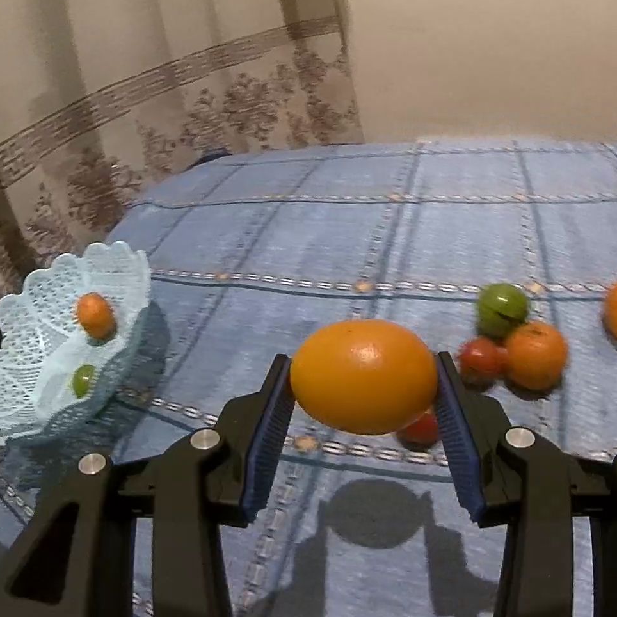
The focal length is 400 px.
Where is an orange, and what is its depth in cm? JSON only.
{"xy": [365, 377], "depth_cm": 9.9}
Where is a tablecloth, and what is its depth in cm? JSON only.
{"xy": [559, 238], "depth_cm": 29.5}
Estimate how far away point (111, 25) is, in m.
0.392
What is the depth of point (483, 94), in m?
0.984
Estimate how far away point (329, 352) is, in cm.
10.5
